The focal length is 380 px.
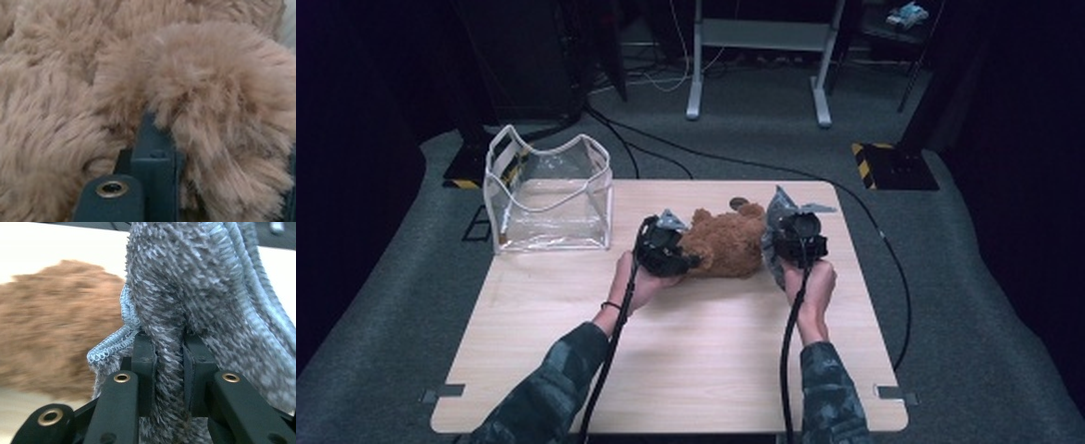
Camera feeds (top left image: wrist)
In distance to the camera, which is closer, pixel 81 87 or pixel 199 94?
pixel 199 94

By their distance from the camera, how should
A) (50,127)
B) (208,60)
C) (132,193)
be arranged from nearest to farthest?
(132,193)
(208,60)
(50,127)

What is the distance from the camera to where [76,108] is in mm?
124

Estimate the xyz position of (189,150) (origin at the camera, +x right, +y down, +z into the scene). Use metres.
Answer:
(0.009, 0.009, 0.085)

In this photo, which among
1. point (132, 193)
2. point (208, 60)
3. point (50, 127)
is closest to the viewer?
point (132, 193)

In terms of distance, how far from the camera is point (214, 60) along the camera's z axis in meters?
0.093

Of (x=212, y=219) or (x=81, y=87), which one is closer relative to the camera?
(x=212, y=219)

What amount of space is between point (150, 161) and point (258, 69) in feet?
0.114

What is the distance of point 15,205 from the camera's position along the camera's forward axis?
0.104m

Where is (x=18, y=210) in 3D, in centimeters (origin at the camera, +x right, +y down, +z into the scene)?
(-3.3, 2.6, 10.3)

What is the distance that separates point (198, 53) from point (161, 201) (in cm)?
3.8

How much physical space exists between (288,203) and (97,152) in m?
0.056

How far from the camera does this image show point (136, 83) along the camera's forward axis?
10.7cm

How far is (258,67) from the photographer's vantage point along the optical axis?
0.299 ft

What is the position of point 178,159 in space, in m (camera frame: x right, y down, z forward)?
(0.007, 0.011, 0.084)

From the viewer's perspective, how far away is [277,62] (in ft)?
0.306

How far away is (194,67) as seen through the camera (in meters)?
0.093

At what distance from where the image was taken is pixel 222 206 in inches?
3.24

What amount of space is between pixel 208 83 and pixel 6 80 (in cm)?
8.1

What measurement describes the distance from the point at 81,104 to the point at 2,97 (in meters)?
0.028

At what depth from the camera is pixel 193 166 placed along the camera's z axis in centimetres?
8.5

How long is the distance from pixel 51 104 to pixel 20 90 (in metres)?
0.015

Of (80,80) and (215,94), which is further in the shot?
(80,80)
